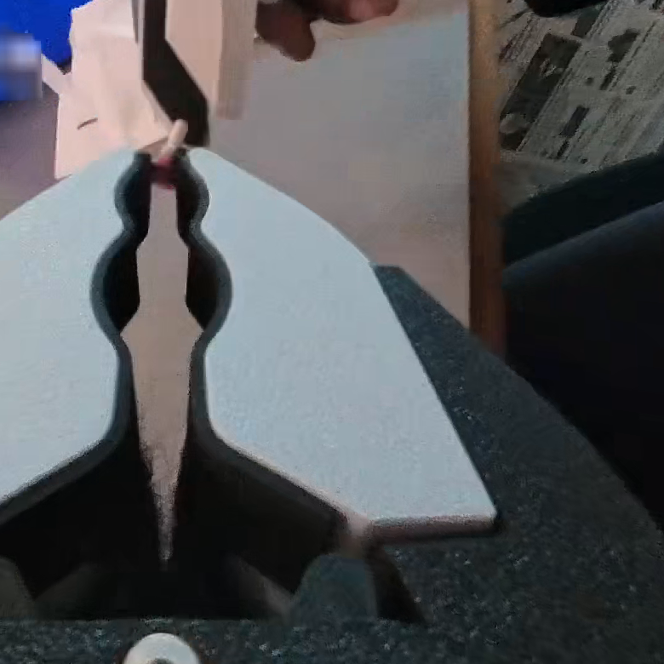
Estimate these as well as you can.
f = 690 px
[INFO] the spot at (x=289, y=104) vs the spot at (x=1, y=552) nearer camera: The spot at (x=1, y=552)
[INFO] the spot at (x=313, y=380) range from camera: 0.082 metres
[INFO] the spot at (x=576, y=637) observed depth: 0.067 metres
